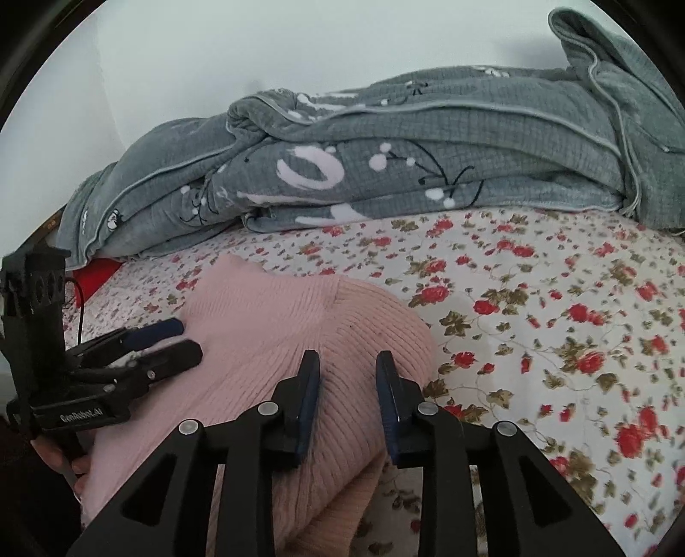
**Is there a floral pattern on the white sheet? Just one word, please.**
Yes

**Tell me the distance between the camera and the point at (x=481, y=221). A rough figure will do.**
26 cm

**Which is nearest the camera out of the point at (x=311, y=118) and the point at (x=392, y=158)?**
the point at (x=392, y=158)

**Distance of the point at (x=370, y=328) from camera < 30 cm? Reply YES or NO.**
YES

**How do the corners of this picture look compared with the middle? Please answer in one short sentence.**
The corners are darkened to black by a rounded edge, while the middle is clear.

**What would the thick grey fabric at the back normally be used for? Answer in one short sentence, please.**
It looks like a blanket, which is normally used to keep someone warm in bed.

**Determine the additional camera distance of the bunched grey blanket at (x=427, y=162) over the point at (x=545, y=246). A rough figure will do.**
7 cm

